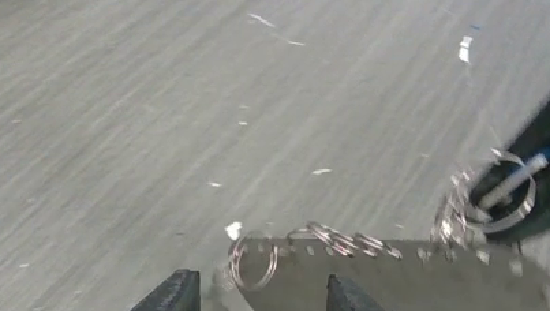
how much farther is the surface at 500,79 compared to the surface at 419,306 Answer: Relative to the surface at 419,306, the surface at 500,79 is further back by 25.7 cm.
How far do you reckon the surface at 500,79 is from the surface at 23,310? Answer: The real-world distance between the surface at 500,79 and the surface at 23,310 is approximately 33.6 cm.
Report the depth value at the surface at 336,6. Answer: The surface at 336,6 sits 41.1 cm from the camera.
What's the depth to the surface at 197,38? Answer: By my estimate, the surface at 197,38 is 35.7 cm from the camera.
